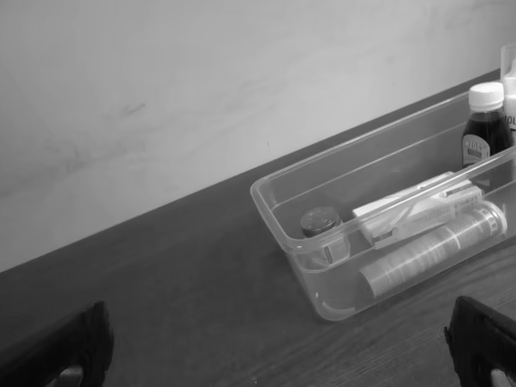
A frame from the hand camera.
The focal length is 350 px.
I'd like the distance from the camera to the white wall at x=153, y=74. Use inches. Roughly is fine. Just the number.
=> 22
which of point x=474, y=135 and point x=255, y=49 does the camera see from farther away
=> point x=255, y=49
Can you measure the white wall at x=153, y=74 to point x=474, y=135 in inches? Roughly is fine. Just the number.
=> 18
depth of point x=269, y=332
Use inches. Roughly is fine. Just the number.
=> 13
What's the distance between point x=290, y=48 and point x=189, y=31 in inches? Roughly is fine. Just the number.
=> 6
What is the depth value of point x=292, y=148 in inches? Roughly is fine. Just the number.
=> 26
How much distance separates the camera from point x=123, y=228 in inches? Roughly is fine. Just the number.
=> 24
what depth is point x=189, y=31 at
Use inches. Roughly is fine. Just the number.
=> 21
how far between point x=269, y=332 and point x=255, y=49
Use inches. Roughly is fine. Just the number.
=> 17
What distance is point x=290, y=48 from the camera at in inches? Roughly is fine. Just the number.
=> 23
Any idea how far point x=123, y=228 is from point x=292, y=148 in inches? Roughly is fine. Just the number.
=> 13
